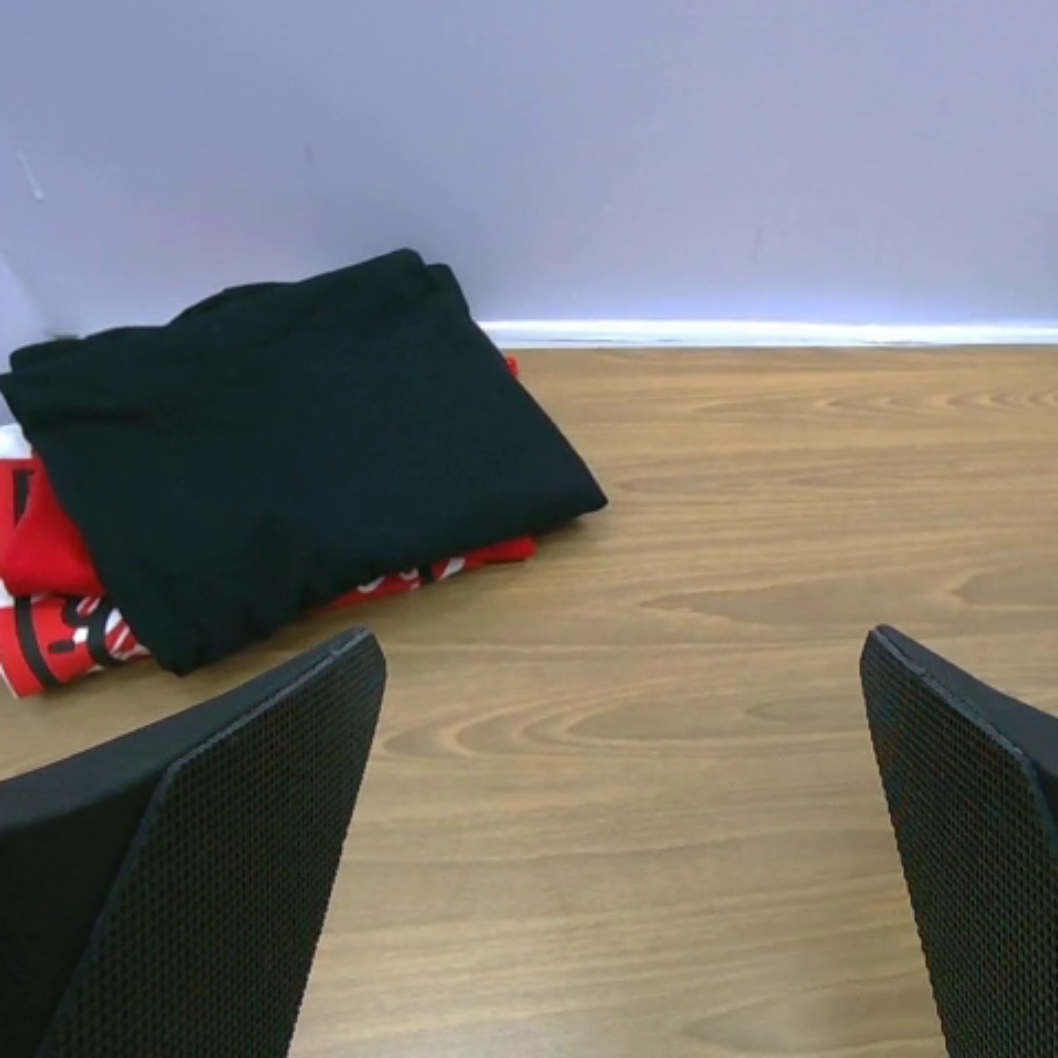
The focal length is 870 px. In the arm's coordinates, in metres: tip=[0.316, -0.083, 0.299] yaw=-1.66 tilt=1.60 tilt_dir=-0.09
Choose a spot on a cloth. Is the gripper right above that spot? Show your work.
Cloth: at (292, 441)
Where the gripper would land: (584, 1029)
Gap right in the image ~ -0.177 m
Gap up in the image ~ 0.275 m
Image right, in the arm's axes = (cos(yaw), sin(yaw)) = (cos(-1.66), sin(-1.66)) = (-0.089, -0.996)
Image up, in the arm's axes = (-sin(yaw), cos(yaw)) = (0.996, -0.089)
Move = gap right * image right + gap up * image up = -0.177 * (-0.089, -0.996) + 0.275 * (0.996, -0.089) = (0.290, 0.152) m
Goal = tip + move = (0.316, -0.083) + (0.290, 0.152) = (0.606, 0.069) m
Distance to move = sqrt(0.290**2 + 0.152**2) = 0.327 m
Lined up (within 0.02 m)? 0.327 >= 0.02, so no
